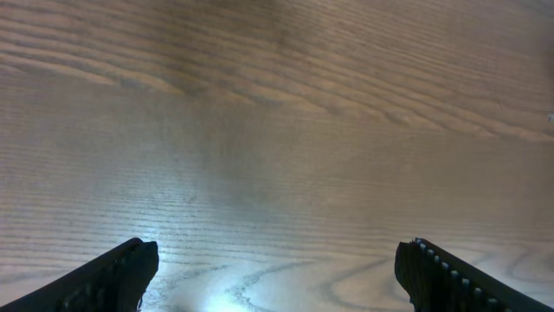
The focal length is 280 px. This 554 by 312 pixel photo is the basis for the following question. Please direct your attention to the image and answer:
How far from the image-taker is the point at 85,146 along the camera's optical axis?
264 millimetres

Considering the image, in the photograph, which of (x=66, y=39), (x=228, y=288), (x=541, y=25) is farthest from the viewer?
(x=541, y=25)

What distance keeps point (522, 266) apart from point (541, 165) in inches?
6.70

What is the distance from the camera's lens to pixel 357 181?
0.35 m

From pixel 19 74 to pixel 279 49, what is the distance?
24.1cm

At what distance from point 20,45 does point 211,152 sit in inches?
7.39

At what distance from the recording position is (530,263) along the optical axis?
46.7 cm

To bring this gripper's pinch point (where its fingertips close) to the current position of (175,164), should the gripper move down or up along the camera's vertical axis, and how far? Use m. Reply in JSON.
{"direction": "up", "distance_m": 0.026}

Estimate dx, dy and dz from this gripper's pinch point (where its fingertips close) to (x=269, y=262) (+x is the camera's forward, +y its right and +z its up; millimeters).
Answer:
(235, -10, -90)

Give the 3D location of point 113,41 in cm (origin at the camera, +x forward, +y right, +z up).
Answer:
(26.2, -15.6, 10.8)

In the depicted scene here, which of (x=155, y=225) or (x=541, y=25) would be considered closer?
(x=155, y=225)

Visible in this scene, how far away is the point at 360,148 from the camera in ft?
1.15

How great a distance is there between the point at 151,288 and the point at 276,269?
0.14 m

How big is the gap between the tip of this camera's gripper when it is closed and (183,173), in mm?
221

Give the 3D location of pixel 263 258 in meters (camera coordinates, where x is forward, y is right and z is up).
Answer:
(0.327, -0.018, -0.119)

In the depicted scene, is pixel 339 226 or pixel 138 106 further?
pixel 339 226

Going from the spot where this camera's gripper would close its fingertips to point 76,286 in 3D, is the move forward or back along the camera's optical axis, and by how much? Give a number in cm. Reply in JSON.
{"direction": "back", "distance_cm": 3.3}

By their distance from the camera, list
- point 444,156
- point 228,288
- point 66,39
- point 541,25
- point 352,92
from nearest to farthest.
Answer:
point 66,39, point 228,288, point 352,92, point 444,156, point 541,25

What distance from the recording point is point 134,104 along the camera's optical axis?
272mm

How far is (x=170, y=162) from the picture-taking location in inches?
11.31

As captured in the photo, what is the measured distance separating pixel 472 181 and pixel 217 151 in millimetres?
369

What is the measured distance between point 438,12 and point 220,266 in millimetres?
419

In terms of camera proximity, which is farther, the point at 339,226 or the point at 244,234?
the point at 339,226

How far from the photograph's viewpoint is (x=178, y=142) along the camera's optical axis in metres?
0.29

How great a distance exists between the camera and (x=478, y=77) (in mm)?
396

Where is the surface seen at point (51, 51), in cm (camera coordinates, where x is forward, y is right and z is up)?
(24.9, -20.4, 9.4)

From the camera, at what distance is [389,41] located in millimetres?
347
